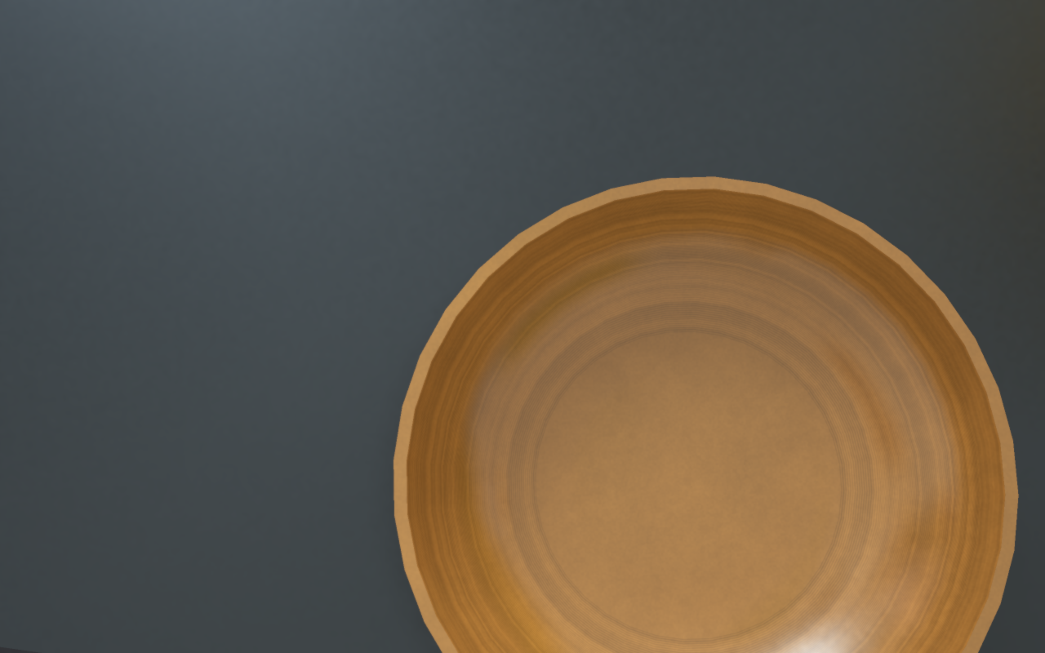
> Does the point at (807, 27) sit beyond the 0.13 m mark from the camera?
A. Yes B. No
A
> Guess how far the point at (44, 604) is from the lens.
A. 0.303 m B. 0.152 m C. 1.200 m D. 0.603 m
A
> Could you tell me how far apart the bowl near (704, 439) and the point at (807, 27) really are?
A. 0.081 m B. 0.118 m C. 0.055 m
B
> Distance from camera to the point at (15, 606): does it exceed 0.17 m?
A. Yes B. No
A
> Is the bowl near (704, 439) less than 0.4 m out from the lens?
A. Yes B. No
A
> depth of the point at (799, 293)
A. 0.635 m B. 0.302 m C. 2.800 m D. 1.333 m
B
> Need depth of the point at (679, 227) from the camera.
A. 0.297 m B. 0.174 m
A
